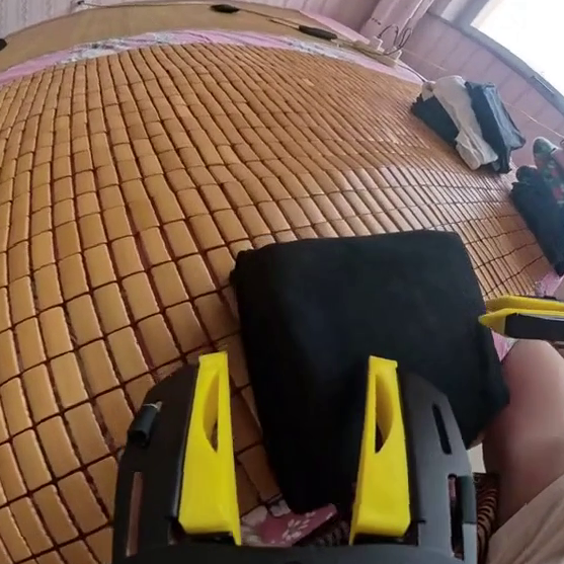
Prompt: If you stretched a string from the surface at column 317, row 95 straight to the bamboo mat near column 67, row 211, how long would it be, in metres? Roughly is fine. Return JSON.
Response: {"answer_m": 0.55}

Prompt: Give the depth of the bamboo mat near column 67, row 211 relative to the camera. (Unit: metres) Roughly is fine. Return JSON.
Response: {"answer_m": 0.26}

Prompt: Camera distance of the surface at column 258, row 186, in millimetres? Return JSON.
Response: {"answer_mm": 349}

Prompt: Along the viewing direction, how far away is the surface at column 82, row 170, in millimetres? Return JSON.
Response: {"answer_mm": 297}

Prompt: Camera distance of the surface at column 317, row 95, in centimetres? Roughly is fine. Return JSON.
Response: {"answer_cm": 58}

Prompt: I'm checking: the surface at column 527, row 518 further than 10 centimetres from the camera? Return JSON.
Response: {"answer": true}

